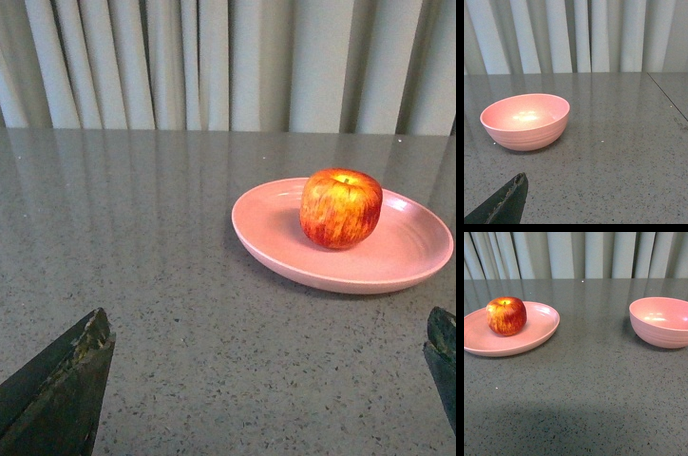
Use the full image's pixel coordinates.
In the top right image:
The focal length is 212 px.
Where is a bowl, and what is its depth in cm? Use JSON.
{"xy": [525, 121], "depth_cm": 39.0}
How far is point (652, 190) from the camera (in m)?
0.248
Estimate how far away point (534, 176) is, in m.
0.272
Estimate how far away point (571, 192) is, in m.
0.247
